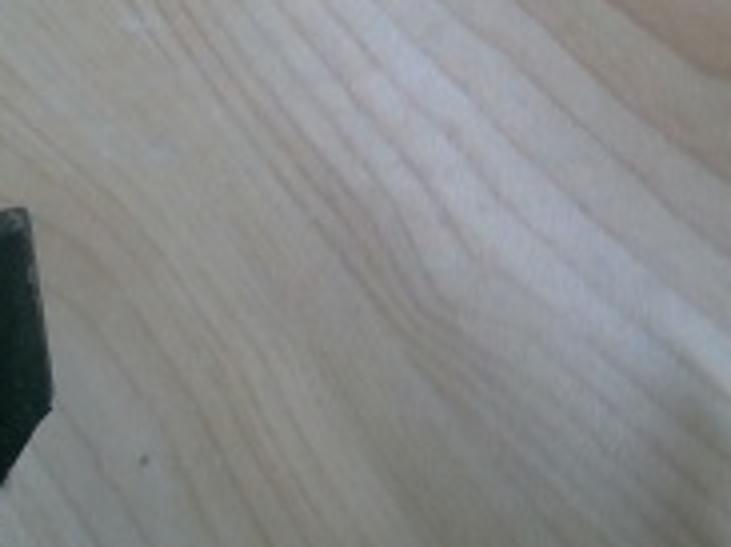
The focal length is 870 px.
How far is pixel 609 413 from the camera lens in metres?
0.135

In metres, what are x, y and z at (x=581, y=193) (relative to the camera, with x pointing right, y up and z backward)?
(0.036, 0.014, -0.145)

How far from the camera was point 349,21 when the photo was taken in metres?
0.158

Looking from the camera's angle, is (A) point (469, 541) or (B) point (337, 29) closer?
(A) point (469, 541)

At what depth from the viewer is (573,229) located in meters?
0.143

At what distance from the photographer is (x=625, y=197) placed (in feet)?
0.471

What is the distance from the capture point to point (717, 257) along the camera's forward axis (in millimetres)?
139

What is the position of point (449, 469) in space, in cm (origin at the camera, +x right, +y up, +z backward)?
(1.3, -3.0, -13.6)

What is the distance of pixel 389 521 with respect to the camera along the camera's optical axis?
0.443 feet

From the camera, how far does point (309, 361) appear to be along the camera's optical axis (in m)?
0.142

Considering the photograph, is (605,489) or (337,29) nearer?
(605,489)

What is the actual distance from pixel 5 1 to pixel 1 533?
9.7cm

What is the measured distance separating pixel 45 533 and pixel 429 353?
65 millimetres

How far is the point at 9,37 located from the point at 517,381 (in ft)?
0.372

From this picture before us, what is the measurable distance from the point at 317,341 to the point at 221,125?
0.141 feet

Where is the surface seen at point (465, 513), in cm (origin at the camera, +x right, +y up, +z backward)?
(1.5, -3.6, -13.4)

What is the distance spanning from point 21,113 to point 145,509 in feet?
0.244

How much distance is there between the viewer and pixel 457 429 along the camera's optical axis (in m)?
0.137

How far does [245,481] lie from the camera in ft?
0.456

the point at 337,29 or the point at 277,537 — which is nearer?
the point at 277,537
